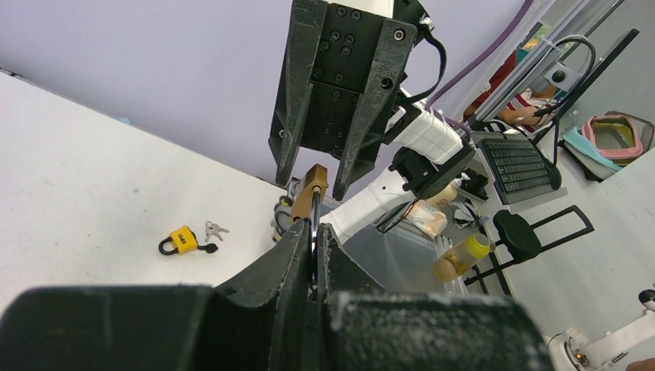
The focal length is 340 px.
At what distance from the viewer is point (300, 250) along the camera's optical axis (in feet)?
0.359

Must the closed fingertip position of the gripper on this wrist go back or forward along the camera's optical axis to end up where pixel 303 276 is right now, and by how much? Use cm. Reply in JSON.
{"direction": "back", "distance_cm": 3.6}

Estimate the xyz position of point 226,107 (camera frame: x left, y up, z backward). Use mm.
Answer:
(242, 200, -817)

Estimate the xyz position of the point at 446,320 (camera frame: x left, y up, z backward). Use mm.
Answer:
(-11, -12, -31)

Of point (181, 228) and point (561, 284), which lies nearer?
point (181, 228)

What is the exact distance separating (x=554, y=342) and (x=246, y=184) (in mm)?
921

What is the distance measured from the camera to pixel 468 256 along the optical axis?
35.77 inches

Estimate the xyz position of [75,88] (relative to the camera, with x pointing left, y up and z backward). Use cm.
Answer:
(60.2, 24.3, -79.4)

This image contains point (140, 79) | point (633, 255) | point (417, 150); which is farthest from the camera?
point (633, 255)

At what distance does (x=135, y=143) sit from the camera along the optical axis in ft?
2.525

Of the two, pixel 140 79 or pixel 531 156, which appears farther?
pixel 531 156

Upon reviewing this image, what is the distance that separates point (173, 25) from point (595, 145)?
8.608 feet

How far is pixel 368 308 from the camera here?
0.032 meters

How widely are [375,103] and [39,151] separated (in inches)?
28.86

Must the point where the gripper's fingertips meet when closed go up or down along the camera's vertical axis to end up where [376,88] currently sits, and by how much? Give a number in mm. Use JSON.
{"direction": "up", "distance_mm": 79}

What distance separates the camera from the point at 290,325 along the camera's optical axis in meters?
0.079

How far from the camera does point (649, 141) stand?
2026 mm

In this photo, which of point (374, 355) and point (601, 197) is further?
point (601, 197)

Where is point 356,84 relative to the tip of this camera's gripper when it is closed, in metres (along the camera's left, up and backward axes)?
(-0.026, 0.088, -0.079)

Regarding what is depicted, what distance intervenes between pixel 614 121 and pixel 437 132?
2.556 m

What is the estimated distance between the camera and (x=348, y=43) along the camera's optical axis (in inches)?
8.53

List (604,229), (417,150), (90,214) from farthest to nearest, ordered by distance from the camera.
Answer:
(604,229) > (90,214) > (417,150)

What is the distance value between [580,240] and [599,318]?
0.483 metres

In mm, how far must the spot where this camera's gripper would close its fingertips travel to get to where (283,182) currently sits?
46

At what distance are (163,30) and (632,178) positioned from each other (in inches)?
101.52

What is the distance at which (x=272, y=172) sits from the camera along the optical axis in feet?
3.065

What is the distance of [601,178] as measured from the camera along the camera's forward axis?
84.09 inches
